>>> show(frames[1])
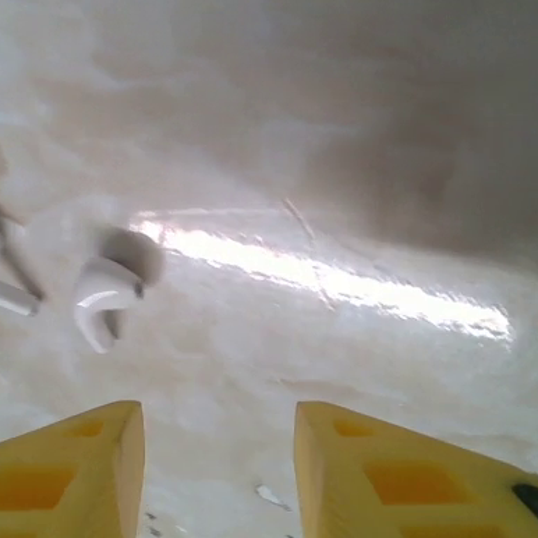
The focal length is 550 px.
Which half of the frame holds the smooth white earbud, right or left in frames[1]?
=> left
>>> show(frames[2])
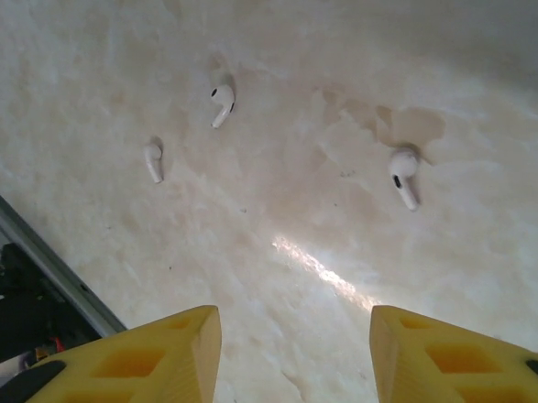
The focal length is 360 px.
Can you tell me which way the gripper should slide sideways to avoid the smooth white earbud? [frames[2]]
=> left
